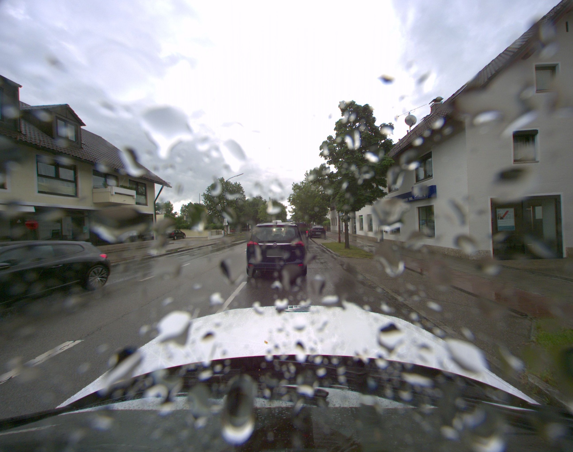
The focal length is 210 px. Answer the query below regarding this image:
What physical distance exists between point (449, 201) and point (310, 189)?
29610 mm

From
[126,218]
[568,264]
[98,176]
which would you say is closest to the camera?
[568,264]

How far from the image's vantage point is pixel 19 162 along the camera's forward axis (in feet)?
37.5

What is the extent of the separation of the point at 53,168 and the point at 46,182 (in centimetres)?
98

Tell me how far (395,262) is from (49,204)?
19.1 metres

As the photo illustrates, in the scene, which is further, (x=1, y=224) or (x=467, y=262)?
(x=1, y=224)

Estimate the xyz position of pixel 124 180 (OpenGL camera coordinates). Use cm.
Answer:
(-1421, 375, -1835)

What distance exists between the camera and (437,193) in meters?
9.85

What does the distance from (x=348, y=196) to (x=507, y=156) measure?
267 inches

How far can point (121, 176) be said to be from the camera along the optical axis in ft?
59.3

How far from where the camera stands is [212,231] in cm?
3395

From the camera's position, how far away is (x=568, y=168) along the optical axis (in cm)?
791

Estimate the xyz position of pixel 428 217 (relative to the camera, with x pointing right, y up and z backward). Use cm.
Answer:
(758, 38, -1173)

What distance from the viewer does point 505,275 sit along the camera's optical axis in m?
5.61

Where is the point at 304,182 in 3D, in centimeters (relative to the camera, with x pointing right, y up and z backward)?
(269, 780, -4009)

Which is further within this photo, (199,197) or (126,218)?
(199,197)

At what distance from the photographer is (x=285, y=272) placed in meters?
5.73

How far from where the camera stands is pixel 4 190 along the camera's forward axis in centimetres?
1078

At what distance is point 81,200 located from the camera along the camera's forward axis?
576 inches

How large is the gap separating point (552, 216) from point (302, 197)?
101 feet

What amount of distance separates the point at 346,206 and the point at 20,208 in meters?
16.3

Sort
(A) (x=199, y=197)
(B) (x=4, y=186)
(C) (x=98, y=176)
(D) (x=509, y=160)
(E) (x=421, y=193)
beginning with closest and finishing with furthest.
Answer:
(D) (x=509, y=160) < (E) (x=421, y=193) < (B) (x=4, y=186) < (C) (x=98, y=176) < (A) (x=199, y=197)

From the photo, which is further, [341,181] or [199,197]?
[199,197]
